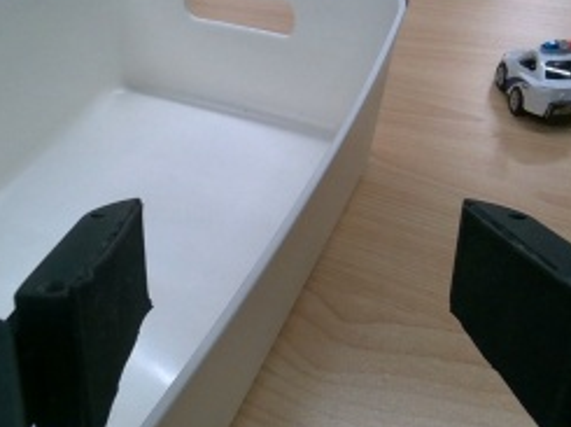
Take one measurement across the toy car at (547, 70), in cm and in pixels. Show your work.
Actual size ≈ 4.3 cm
Endpoints: (547, 43), (547, 117)
Size in pixels = 117 − 43 = 74 px
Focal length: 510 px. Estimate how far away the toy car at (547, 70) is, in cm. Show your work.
Distance = focal length × actual size ÷ size in pixels = 510 × 4.3 ÷ 74 = 29.6 cm
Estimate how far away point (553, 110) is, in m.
0.282
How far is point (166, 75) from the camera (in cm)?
33.9
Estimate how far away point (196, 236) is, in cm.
25.8
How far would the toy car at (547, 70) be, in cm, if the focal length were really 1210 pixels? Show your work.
Distance = focal length × actual size ÷ size in pixels = 1210 × 4.3 ÷ 74 = 70.3 cm
